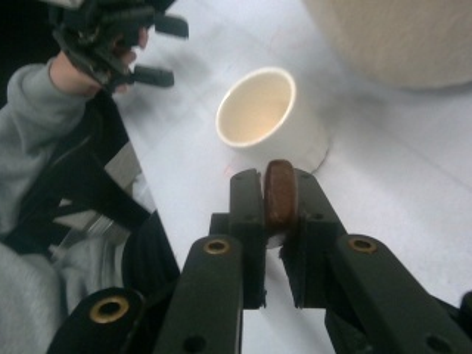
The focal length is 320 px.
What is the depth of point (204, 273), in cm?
6.3
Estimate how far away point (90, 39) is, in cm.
34.6
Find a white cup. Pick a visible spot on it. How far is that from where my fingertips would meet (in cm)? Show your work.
Where the fingertips would meet: at (266, 195), depth: about 11.2 cm
White cup: at (270, 142), depth: about 20.3 cm
Forward = object depth - fingertip depth = 20.3 - 11.2 = 9.1 cm
Right of the fingertips: about 1.0 cm
Down from the fingertips: about -2.8 cm
Distance = sqrt(forward^2 + right^2 + down^2) = sqrt(9.1^2 + 1.0^2 + (-2.8)^2) = 9.6 cm
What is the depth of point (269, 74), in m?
0.22
